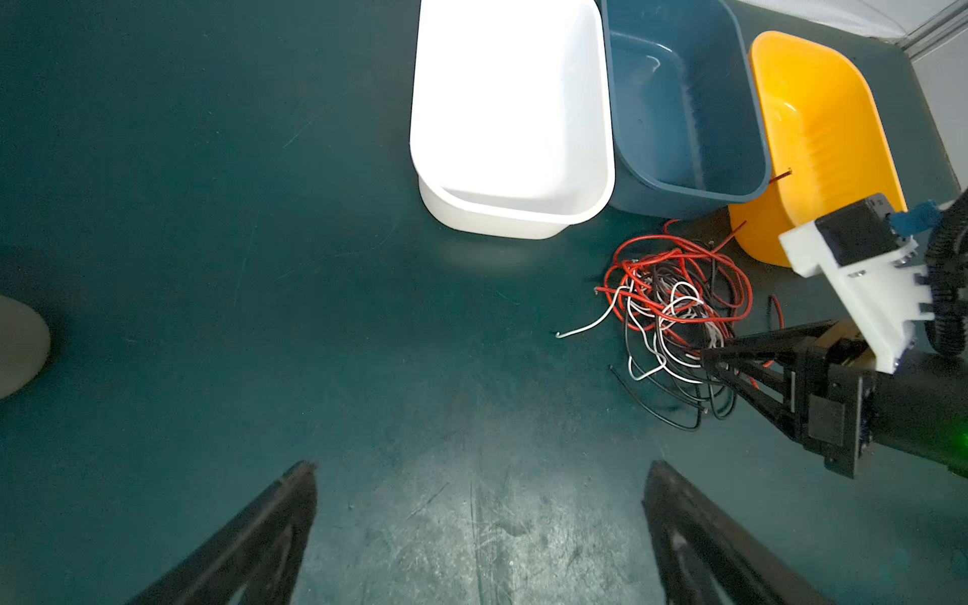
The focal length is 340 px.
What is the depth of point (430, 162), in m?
0.308
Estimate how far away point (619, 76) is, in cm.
39.2
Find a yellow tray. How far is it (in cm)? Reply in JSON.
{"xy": [825, 133], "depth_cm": 41.6}
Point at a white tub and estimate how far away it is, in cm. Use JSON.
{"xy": [512, 156], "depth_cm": 33.4}
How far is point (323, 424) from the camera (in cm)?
24.6
